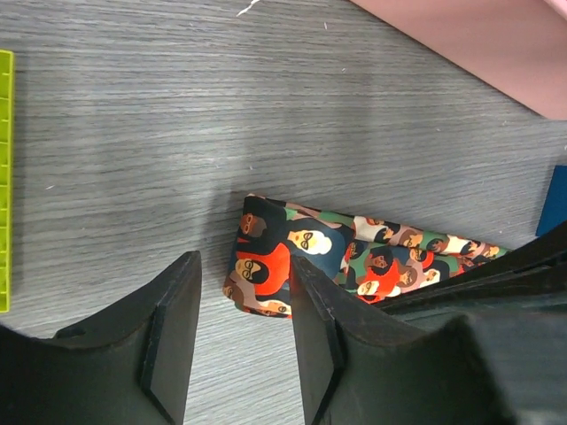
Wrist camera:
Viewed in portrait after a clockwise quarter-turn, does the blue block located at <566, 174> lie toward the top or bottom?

bottom

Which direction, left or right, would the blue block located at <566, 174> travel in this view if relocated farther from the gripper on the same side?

right

